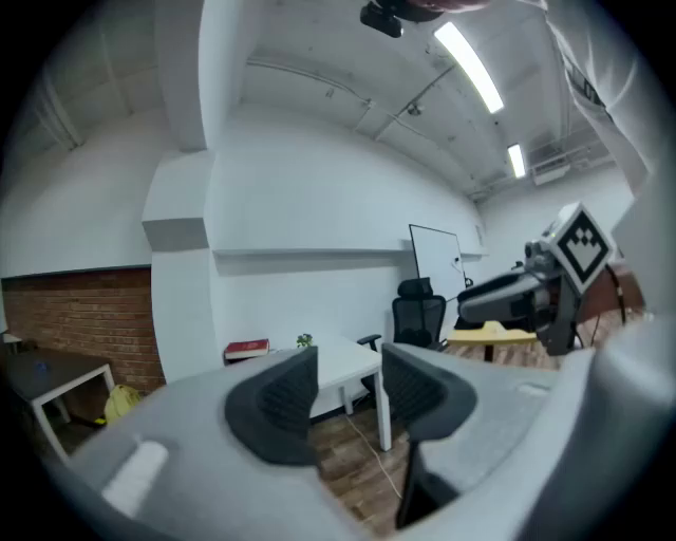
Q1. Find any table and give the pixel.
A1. (344, 366)

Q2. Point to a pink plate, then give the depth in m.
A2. no pink plate in this image

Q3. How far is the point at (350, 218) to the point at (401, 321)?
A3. 1.01 meters

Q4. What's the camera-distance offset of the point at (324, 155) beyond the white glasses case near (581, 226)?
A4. no white glasses case in this image

